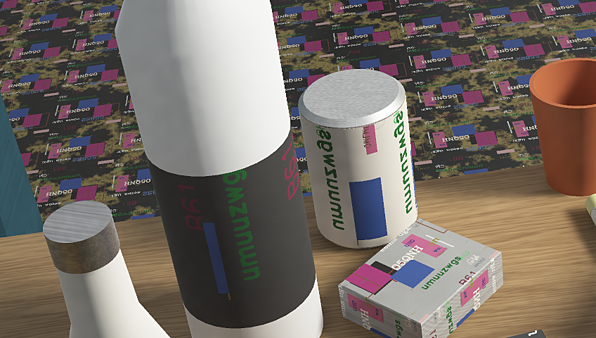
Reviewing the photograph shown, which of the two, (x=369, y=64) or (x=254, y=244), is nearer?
(x=254, y=244)

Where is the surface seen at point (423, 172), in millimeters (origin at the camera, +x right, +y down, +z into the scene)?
(235, 7, 2184)

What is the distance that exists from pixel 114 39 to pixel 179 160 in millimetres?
2223

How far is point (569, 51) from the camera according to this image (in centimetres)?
247.6

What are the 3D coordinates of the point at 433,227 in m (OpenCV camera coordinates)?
(0.093, 0.040, 0.795)

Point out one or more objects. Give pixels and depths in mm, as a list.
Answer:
- box (422, 284): 748 mm

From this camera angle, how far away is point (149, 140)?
663 mm

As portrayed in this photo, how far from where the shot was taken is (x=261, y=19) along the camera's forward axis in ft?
2.07

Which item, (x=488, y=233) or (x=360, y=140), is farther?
(x=488, y=233)

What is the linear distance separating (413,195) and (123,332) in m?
0.35

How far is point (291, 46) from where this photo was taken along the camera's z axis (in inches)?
105.09

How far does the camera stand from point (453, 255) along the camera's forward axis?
2.517 feet

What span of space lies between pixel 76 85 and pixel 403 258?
1.99 meters

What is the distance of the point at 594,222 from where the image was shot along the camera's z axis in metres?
0.81

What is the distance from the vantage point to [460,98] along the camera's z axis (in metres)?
2.38

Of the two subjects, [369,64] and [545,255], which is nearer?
[545,255]

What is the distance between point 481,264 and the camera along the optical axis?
0.76 meters

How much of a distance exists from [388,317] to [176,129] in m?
0.20
